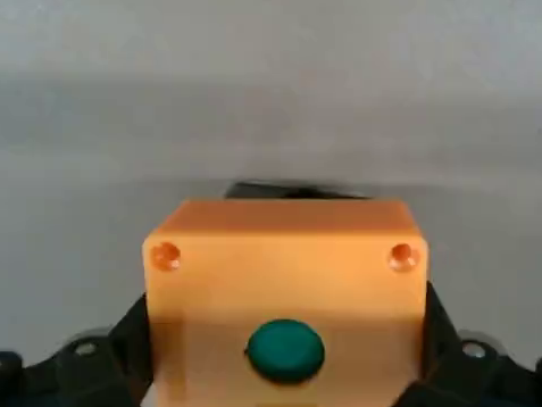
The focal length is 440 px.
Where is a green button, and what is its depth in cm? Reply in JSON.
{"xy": [283, 349], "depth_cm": 12.0}
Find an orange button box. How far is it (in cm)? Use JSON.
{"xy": [285, 268], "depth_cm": 11.7}
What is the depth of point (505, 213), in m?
0.20
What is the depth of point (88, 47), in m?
0.19
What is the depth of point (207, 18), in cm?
18.5
